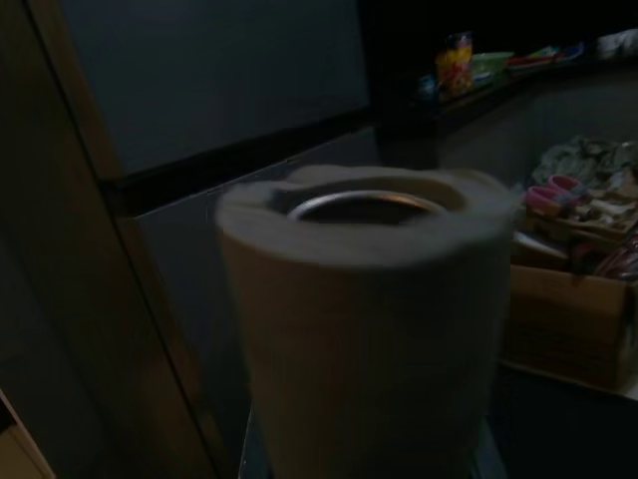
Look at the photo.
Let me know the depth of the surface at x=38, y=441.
79.2 centimetres
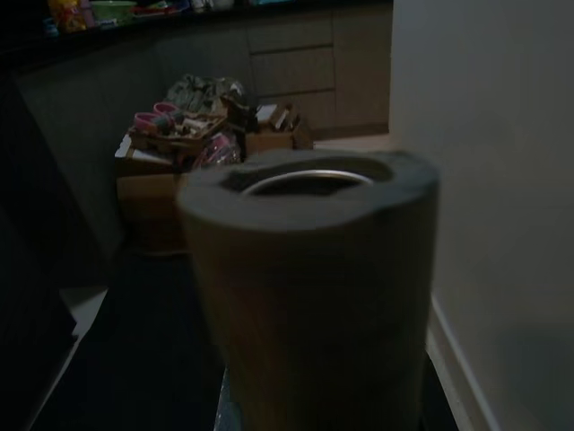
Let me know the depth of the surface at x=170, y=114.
134.5 centimetres
